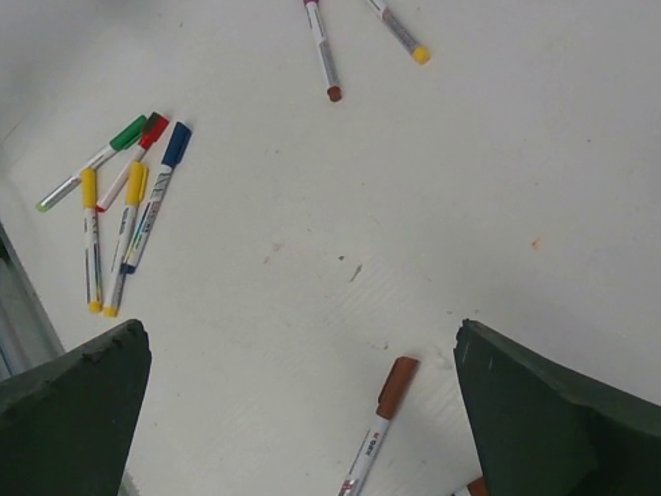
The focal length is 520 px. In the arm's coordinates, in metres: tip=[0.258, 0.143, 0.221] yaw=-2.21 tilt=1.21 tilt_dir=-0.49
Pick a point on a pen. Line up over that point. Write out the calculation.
Pen: at (402, 373)
Going straight down, the gripper lands at: (426, 387)
Error right in the picture: about -0.012 m
Error up in the picture: about 0.008 m
Picture right, in the arm's axes = (cos(yaw), sin(yaw)) = (cos(-2.21), sin(-2.21)) = (-0.597, -0.803)
Picture up, in the arm's axes = (-sin(yaw), cos(yaw)) = (0.803, -0.597)
Move = error right * picture right + error up * picture up = -0.012 * (-0.597, -0.803) + 0.008 * (0.803, -0.597) = (0.014, 0.005) m
New position = tip + move = (0.258, 0.143) + (0.014, 0.005) = (0.272, 0.148) m
Distance to move = sqrt(0.014^2 + 0.005^2) = 0.015 m
Lined up to begin with (within 0.02 m)? 0.015 < 0.02, so yes
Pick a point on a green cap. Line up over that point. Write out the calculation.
Green cap: at (132, 133)
Going straight down, the gripper lands at: (426, 387)
Error right in the picture: about -0.252 m
Error up in the picture: about 0.236 m
Picture right, in the arm's axes = (cos(yaw), sin(yaw)) = (cos(-2.21), sin(-2.21)) = (-0.597, -0.803)
Picture up, in the arm's axes = (-sin(yaw), cos(yaw)) = (0.803, -0.597)
Move = error right * picture right + error up * picture up = -0.252 * (-0.597, -0.803) + 0.236 * (0.803, -0.597) = (0.340, 0.061) m
New position = tip + move = (0.258, 0.143) + (0.340, 0.061) = (0.598, 0.204) m
Distance to move = sqrt(0.340^2 + 0.061^2) = 0.345 m
Lined up to begin with (within 0.02 m)? 0.345 >= 0.02, so no
